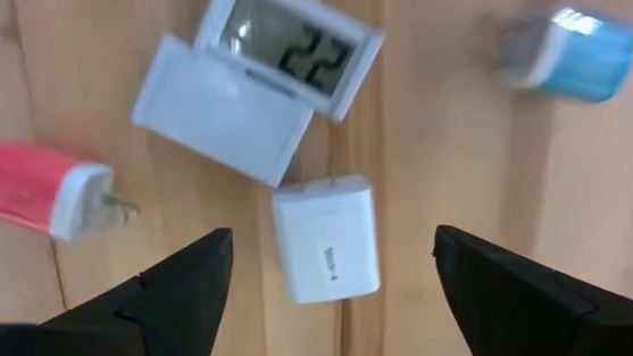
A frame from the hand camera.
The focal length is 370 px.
As seen in the photo, which lies farther from the camera: pixel (566, 226) or pixel (479, 287)?
Answer:
pixel (566, 226)
Could you estimate how far pixel (361, 199) is from the camera? Answer in centimetres. Just the number.
Answer:
14.4
How far away from the viewer does pixel (293, 336) sit? Answer in centimetres. Just the number.
Answer:
18.7
Pick the farther one: pixel (80, 148) or pixel (601, 280).
Answer:
pixel (601, 280)
Using depth, how far is pixel (121, 68) from pixel (80, 148)? Answer in centimetres. Just the number.
Answer:
4.0
what depth is pixel (121, 68) at
Answer in centimetres. Just the number.
Answer:
15.1
What's the distance between pixel (601, 280) and pixel (293, 336)? Answer in centimetres. Just the number.
Answer:
15.9
